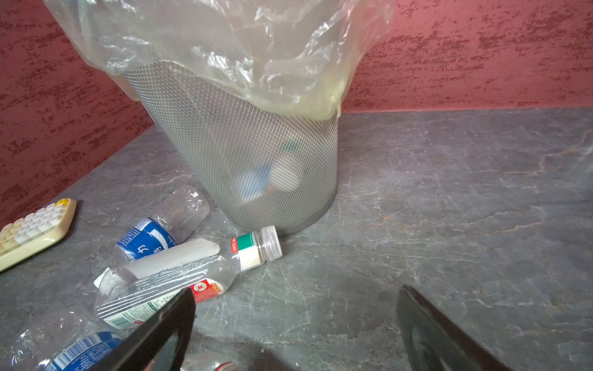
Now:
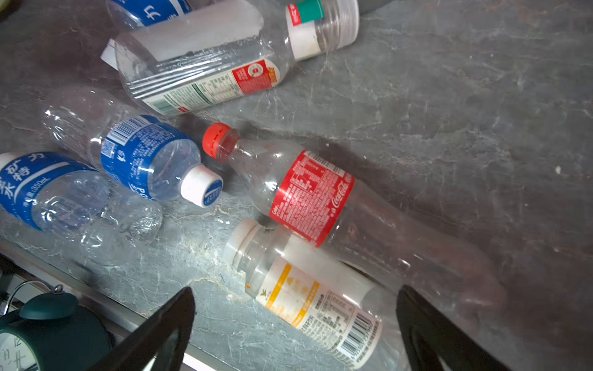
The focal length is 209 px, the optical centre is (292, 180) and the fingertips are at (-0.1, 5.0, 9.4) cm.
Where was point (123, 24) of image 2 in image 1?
[121, 256]
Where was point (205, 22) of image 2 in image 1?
[175, 254]
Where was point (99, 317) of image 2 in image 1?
out of view
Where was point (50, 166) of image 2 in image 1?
out of view
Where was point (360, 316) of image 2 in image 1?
out of view
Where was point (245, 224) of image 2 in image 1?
out of view
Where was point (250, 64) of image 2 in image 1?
[196, 283]
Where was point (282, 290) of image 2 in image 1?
out of view
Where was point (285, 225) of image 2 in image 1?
out of view
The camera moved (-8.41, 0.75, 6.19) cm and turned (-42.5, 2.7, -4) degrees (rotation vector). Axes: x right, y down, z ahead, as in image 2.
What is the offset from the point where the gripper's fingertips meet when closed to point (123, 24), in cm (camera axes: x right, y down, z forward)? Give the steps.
Match in image 1: (121, 256)
Lens distortion: small, but non-square pixels can throw off triangulation
Estimated depth ~ 19.3 cm
Right of the camera ~ -15.7 cm
Down from the camera ~ -13.5 cm
Offset = (right, down, depth) - fingertips = (-15.7, -13.5, 19.3) - (-0.1, 5.0, 9.4) = (-15.6, -18.5, 9.9) cm
Between the fingers? no
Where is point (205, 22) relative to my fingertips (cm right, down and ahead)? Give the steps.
Match in image 1: (175, 254)
Lens distortion: small, but non-square pixels can throw off triangulation
Estimated depth ~ 17.0 cm
Right of the camera ~ -7.2 cm
Down from the camera ~ -12.0 cm
Offset = (right, down, depth) - fingertips = (-7.2, -12.0, 17.0) - (-0.1, 5.0, 9.4) = (-7.1, -17.0, 7.6) cm
Between the fingers? no
